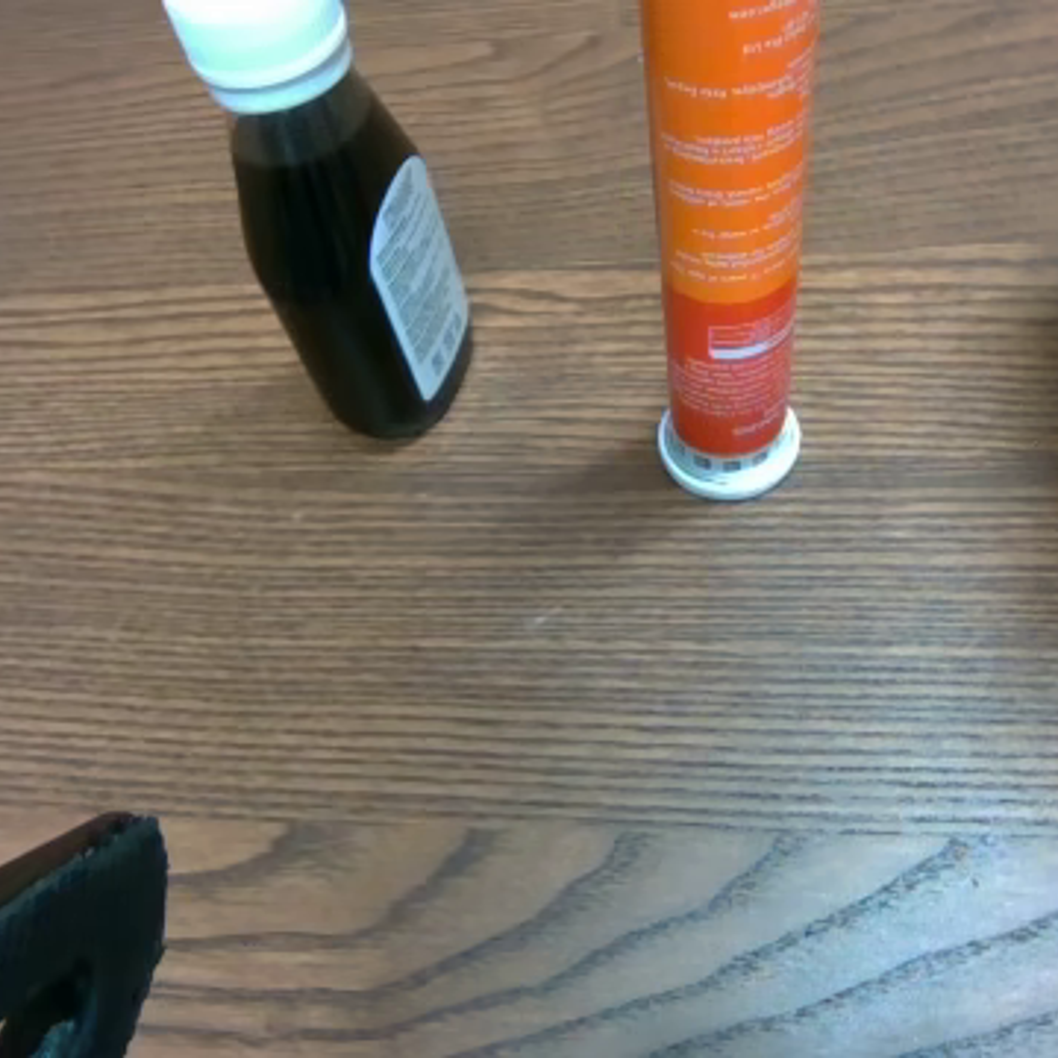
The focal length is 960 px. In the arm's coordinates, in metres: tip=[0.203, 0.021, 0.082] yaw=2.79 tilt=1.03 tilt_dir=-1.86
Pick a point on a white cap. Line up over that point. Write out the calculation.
White cap: at (265, 45)
Where the gripper would land: (658, 996)
Offset right in the picture: about -0.063 m
Offset up in the picture: about 0.139 m
Picture right, in the arm's axes = (cos(yaw), sin(yaw)) = (cos(2.79), sin(2.79)) = (-0.939, 0.344)
Picture up, in the arm's axes = (-sin(yaw), cos(yaw)) = (-0.344, -0.939)
Move = offset right * picture right + offset up * picture up = -0.063 * (-0.939, 0.344) + 0.139 * (-0.344, -0.939) = (0.011, -0.152) m
Target = tip + move = (0.203, 0.021) + (0.011, -0.152) = (0.214, -0.131) m
Length of the move = sqrt(0.011^2 + (-0.152)^2) = 0.152 m
Lined up before moving (within 0.02 m)? 0.152 >= 0.02, so no
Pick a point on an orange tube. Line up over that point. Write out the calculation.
Orange tube: at (727, 45)
Where the gripper would land: (658, 996)
Offset right in the picture: about 0.017 m
Offset up in the picture: about 0.110 m
Picture right, in the arm's axes = (cos(yaw), sin(yaw)) = (cos(2.79), sin(2.79)) = (-0.939, 0.344)
Picture up, in the arm's axes = (-sin(yaw), cos(yaw)) = (-0.344, -0.939)
Move = offset right * picture right + offset up * picture up = 0.017 * (-0.939, 0.344) + 0.110 * (-0.344, -0.939) = (-0.054, -0.097) m
Target = tip + move = (0.203, 0.021) + (-0.054, -0.097) = (0.149, -0.076) m
Length of the move = sqrt((-0.054)^2 + (-0.097)^2) = 0.111 m
Lined up before moving (within 0.02 m)? 0.111 >= 0.02, so no
